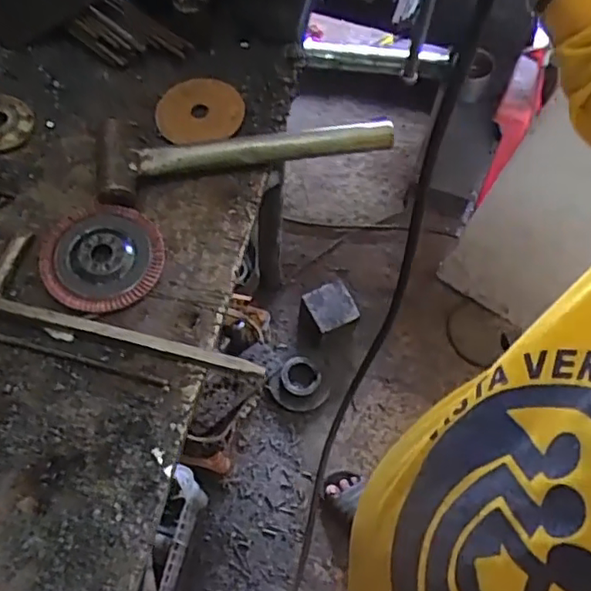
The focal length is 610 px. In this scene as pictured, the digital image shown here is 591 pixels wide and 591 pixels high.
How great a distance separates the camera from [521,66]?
132.6 centimetres

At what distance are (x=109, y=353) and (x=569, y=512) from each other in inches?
12.56

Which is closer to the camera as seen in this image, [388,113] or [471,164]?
[471,164]

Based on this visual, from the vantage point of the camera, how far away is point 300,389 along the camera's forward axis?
50.51 inches

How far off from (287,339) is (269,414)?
0.615 feet

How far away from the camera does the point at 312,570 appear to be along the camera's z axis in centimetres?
117.0

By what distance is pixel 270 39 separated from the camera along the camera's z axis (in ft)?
1.852

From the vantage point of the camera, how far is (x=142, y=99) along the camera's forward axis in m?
0.535

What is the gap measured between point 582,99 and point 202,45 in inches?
12.57

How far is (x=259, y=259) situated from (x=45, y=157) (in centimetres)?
89.0

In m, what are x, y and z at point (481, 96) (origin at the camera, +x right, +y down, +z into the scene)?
(0.398, -0.426, 1.306)

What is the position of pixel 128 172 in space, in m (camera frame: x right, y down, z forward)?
(-0.131, -0.097, 0.480)

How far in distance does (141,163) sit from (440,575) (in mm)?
366

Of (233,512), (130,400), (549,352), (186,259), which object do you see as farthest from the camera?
(233,512)

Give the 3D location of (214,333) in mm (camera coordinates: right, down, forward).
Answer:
(-59, 28, 445)

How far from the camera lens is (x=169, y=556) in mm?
1048

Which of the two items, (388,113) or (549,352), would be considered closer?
(549,352)

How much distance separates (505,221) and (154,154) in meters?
0.888

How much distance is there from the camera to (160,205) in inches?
19.48

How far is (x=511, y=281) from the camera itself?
52.95 inches

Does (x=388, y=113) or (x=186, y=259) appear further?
(x=388, y=113)

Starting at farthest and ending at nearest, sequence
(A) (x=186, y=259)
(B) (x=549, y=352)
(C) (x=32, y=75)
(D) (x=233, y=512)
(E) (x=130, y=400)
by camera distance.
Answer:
(D) (x=233, y=512)
(C) (x=32, y=75)
(A) (x=186, y=259)
(E) (x=130, y=400)
(B) (x=549, y=352)

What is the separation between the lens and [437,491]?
303 millimetres
